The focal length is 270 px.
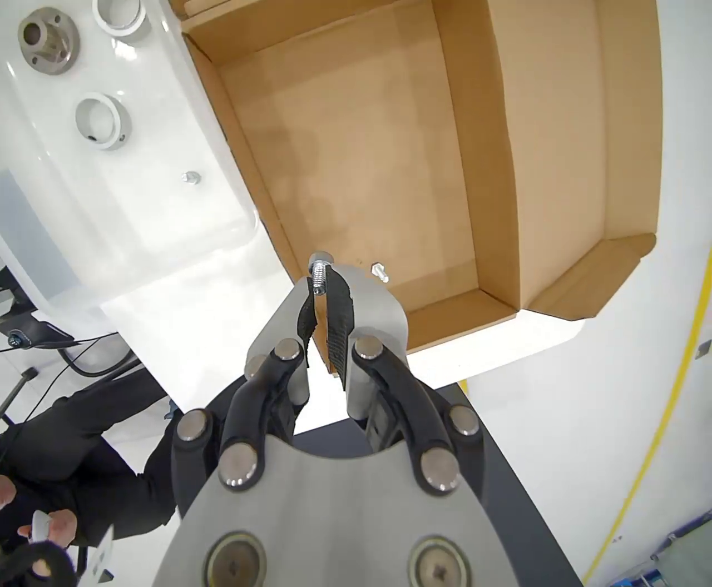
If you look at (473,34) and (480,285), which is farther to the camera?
(480,285)

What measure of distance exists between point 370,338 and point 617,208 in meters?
0.44

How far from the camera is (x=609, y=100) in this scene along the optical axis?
0.27 m

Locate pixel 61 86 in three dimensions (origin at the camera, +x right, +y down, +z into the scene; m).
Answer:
(-0.258, -0.182, 0.222)

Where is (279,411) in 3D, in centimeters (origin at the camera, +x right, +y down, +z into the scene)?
(-1.9, 3.8, 7.9)

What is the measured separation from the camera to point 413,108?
0.25 metres

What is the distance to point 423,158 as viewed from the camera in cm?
27.3

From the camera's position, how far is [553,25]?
21.0 cm

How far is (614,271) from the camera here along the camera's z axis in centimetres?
28.8

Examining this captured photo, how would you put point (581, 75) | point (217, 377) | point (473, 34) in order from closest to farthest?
point (473, 34), point (581, 75), point (217, 377)

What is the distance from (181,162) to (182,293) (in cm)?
14.4

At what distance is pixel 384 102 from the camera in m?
0.25

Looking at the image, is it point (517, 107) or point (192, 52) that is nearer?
point (192, 52)

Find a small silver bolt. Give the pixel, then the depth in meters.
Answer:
(318,271), 0.130 meters

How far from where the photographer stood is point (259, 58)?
228 millimetres

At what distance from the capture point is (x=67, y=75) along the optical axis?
8.62 inches

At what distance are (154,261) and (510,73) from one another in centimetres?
38.1

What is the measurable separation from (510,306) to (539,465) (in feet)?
7.16
